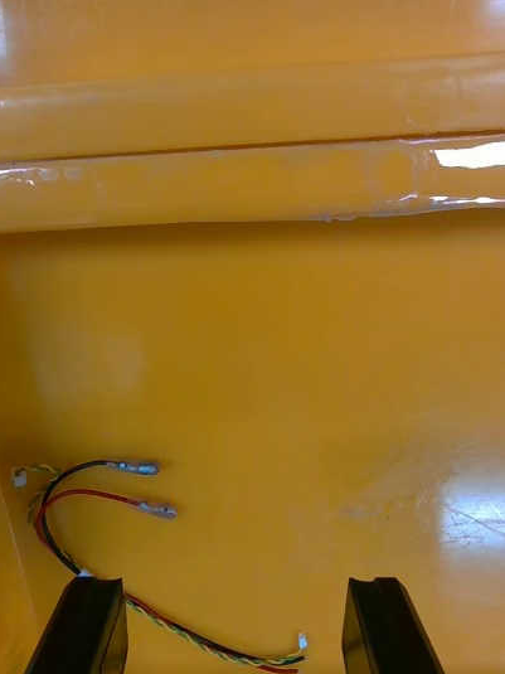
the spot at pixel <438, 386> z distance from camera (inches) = 7.7
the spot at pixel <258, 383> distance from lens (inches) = 7.7
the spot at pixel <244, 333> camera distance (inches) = 7.5
